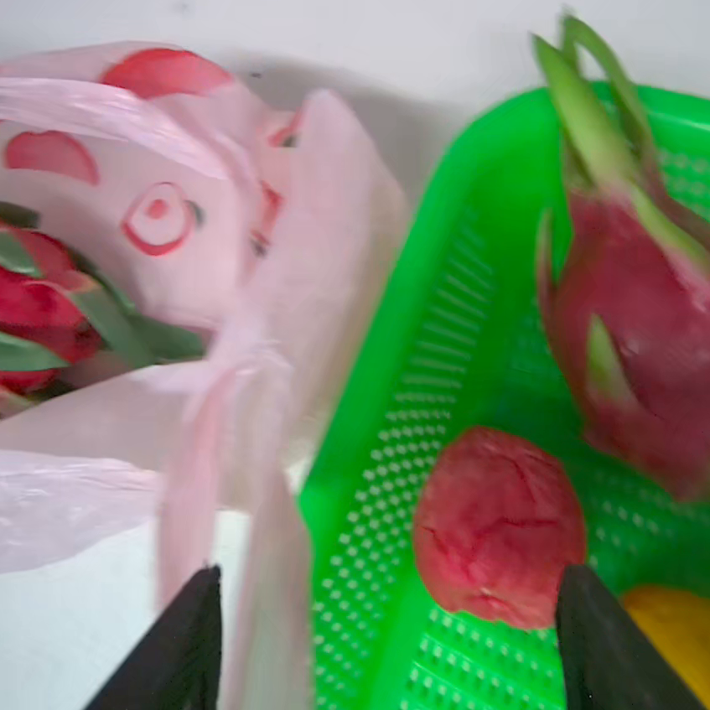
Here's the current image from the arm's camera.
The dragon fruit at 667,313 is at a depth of 20.3 cm.
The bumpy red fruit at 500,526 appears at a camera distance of 20.7 cm.
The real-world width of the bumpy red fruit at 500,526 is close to 6.5 cm.
